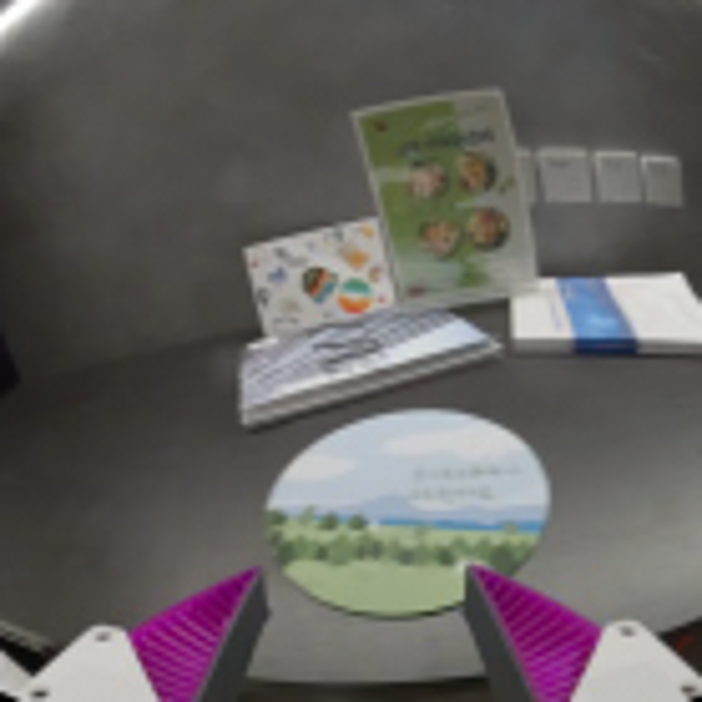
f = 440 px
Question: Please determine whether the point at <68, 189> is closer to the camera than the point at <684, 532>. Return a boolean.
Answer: false

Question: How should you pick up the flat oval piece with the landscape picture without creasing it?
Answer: Grip it gently by its edges.

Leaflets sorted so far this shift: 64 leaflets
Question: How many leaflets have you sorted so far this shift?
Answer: You have sorted 64 leaflets so far this shift.

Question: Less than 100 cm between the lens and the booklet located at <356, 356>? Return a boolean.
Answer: true

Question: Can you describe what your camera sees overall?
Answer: Several printed items sit on a dark grey surface, including an oval landscape picture at the front and a green sheet with round pictures standing at the back. A stack with a blue band lies on the right, and some small pale squares are on the dark backdrop behind it. Your two gripper fingers show at the bottom.

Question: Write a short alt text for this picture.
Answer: A gripper with magenta ribbed fingers reaches toward an oval landscape picture on a dark surface, with printed items behind it.

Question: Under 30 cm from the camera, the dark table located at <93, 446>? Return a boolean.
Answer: false

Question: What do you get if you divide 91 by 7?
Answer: 13

